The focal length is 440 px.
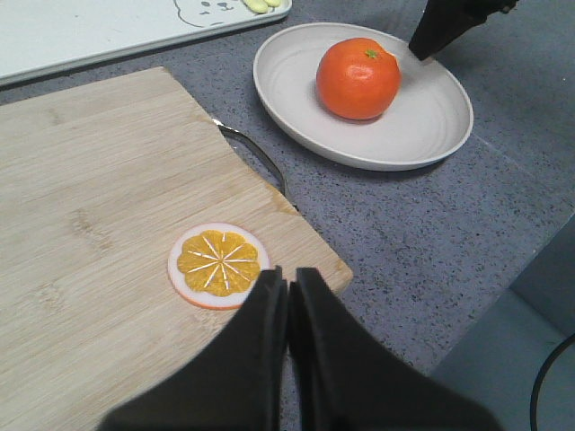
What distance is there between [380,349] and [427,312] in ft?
0.73

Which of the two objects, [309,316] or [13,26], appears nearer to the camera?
[309,316]

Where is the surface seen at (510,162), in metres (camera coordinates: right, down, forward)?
(0.202, -0.030, 0.403)

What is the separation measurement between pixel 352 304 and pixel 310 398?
19.7 centimetres

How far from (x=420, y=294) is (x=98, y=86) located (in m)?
0.28

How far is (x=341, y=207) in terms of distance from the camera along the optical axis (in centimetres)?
32.9

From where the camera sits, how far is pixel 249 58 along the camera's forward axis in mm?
437

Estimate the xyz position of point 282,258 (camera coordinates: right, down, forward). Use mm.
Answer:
(-4, 39, 272)

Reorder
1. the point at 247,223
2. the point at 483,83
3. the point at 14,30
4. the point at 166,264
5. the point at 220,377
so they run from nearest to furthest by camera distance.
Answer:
1. the point at 220,377
2. the point at 166,264
3. the point at 247,223
4. the point at 14,30
5. the point at 483,83

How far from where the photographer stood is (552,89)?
50.3cm

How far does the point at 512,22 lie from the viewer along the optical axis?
0.60 m

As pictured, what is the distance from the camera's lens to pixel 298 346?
0.10 m

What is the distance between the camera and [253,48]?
0.45 metres

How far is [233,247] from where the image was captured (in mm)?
267

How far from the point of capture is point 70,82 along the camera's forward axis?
36.6 centimetres

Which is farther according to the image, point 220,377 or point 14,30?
point 14,30

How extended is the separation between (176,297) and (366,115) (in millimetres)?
226

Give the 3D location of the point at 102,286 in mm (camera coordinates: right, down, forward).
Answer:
(-101, 50, 241)

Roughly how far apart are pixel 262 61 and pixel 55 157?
0.20m

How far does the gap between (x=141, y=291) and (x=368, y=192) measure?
0.18m

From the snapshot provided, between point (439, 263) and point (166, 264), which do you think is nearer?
point (166, 264)

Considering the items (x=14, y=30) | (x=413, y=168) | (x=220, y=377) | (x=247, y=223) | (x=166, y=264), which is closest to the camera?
(x=220, y=377)

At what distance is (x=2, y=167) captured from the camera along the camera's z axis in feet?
0.91
